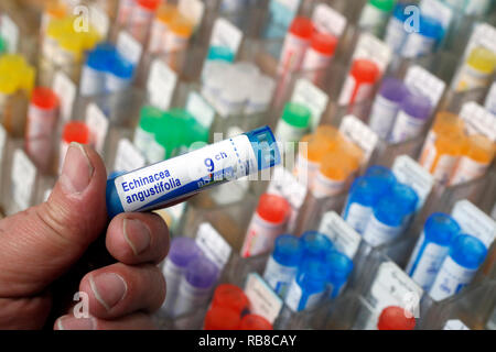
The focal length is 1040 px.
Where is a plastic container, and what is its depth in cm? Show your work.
Pixel: (431, 249)
Edges: (417, 283), (446, 215)
Size in the image = √((446 − 417)² + (283 − 215)²) = 74 px
Actual size ≈ 3.6 cm
Distance = focal length × actual size ÷ size in the image = 1040 × 3.6 ÷ 74 = 50.6 cm
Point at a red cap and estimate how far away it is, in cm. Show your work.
Pixel: (395, 319)
Edges: (379, 317), (414, 322)
Size in the image = √((414 − 379)² + (322 − 317)²) = 35 px
Actual size ≈ 1.6 cm
Distance = focal length × actual size ÷ size in the image = 1040 × 1.6 ÷ 35 = 47.5 cm
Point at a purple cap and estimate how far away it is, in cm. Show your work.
Pixel: (202, 273)
Edges: (187, 266), (216, 278)
Size in the image = √((216 − 187)² + (278 − 266)²) = 31 px
Actual size ≈ 1.6 cm
Distance = focal length × actual size ÷ size in the image = 1040 × 1.6 ÷ 31 = 53.7 cm
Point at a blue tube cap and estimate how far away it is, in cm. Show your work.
Pixel: (265, 147)
Edges: (258, 128), (271, 166)
Size in the image = √((271 − 258)² + (166 − 128)²) = 40 px
Actual size ≈ 1.6 cm
Distance = focal length × actual size ÷ size in the image = 1040 × 1.6 ÷ 40 = 41.6 cm
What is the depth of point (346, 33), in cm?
62.9
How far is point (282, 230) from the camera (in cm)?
53.4
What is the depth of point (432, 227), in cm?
49.7
